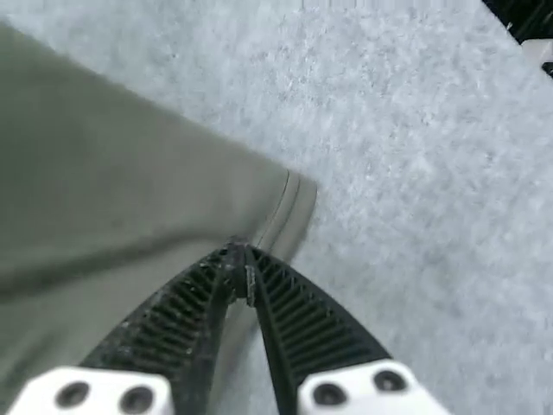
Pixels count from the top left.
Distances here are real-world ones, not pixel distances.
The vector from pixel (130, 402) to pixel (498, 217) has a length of 8.7 inches.
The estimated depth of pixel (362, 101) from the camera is 8.4 inches.
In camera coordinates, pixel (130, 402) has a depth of 2.9 inches.
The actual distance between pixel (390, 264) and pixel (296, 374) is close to 5.6 inches.
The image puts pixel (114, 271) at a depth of 7.0 inches.
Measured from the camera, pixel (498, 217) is 9.0 inches away.
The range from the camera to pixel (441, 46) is 8.8 inches.
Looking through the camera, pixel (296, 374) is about 3.3 inches away.
